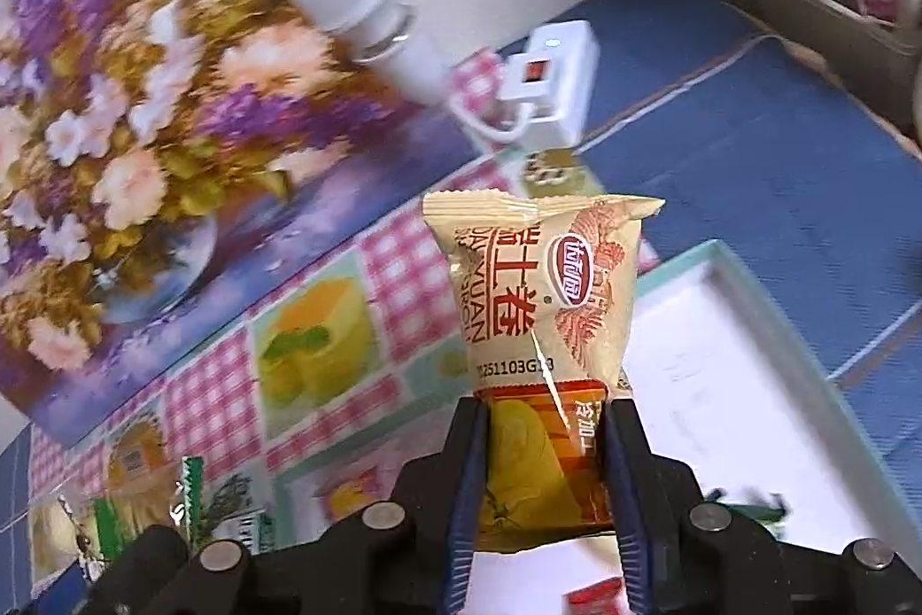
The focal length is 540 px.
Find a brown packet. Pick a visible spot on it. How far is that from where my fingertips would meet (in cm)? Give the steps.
Where the fingertips would meet: pixel (543, 418), depth ~ 12.9 cm
Brown packet: pixel (541, 274), depth ~ 12.0 cm
Forward = object depth - fingertip depth = 12.0 - 12.9 = -0.9 cm
Right of the fingertips ~ 0.0 cm
Down from the fingertips ~ -3.5 cm
Straight-line distance = sqrt(forward**2 + right**2 + down**2) = sqrt((-0.9)**2 + 0.0**2 + (-3.5)**2) = 3.6 cm
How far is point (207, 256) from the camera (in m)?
0.380
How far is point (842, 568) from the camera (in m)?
0.063
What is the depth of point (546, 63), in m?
0.353
